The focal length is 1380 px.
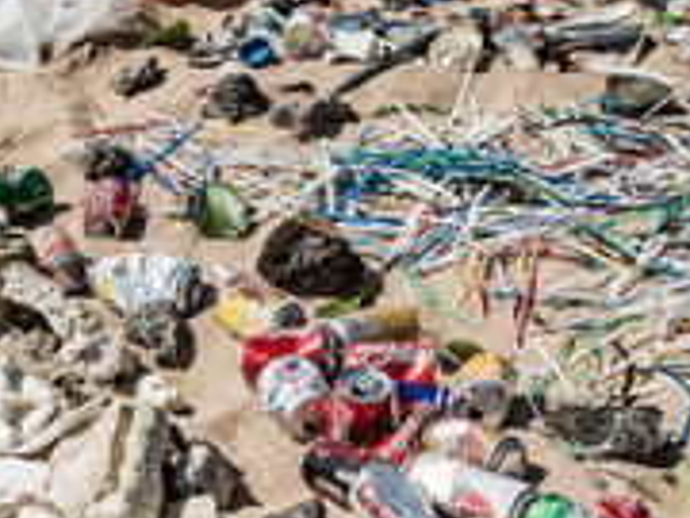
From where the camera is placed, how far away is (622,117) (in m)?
4.43

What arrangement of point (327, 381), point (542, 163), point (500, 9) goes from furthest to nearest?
1. point (500, 9)
2. point (542, 163)
3. point (327, 381)

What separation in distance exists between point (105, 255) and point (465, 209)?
102cm

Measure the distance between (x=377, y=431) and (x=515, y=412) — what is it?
0.38 meters

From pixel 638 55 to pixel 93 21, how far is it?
1895 millimetres

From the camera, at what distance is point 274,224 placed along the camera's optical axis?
13.2 ft

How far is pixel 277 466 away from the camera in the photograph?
3165mm

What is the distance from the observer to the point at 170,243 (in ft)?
13.0

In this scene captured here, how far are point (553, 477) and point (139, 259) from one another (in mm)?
1186

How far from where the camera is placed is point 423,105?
4.60 meters

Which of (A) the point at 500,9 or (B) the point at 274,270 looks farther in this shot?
(A) the point at 500,9

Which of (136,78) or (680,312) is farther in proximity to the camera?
(136,78)

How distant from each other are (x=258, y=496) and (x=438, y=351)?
27.5 inches

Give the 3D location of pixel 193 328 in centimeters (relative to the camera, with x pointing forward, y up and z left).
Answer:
(358, -18, 40)

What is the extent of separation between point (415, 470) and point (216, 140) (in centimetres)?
165

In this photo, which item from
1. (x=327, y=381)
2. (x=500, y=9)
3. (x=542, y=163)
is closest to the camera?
(x=327, y=381)

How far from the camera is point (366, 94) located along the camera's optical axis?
466 cm

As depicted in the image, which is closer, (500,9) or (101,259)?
(101,259)

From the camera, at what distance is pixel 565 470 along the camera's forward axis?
3.21 meters

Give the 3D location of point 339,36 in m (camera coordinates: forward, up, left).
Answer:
(4.88, 0.77, 0.03)

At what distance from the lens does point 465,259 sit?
385 centimetres

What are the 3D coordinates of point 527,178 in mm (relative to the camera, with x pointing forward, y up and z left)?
(4074, 228, -505)

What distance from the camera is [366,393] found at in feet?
10.4
